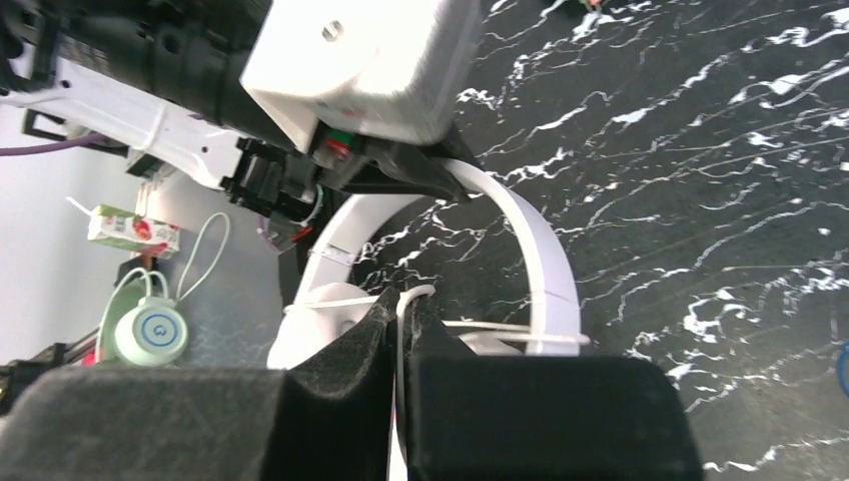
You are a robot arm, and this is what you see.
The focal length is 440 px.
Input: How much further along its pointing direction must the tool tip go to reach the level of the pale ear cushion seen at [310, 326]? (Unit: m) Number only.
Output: 0.040
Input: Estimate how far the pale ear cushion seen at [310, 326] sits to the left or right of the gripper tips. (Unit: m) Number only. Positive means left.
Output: +0.056
